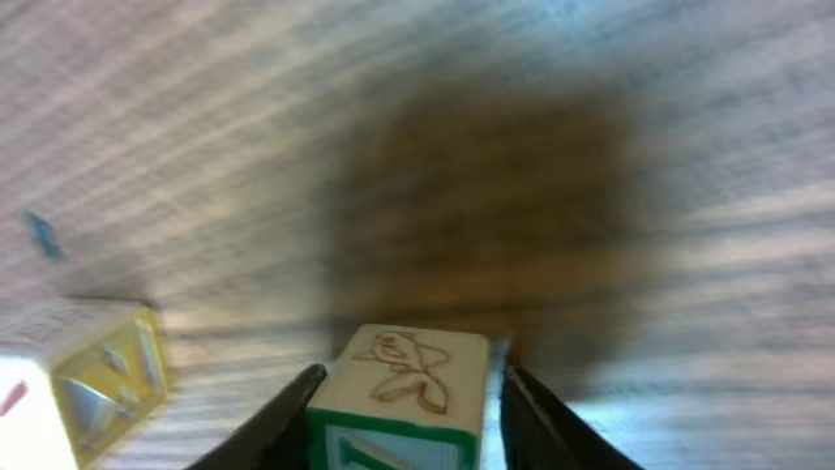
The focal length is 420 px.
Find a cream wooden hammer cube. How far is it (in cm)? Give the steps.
Position in the image: (395, 406)
Opposite edges: (313, 397), (484, 397)
Size in the image = 484 - 313 = 171 px
Real size ~ 3.1 cm
Distance = focal length * real size / size in the image = 420 * 3.1 / 171 = 7.6 cm
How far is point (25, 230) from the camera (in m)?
0.116
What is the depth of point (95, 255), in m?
0.113
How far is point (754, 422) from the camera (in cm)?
8.8
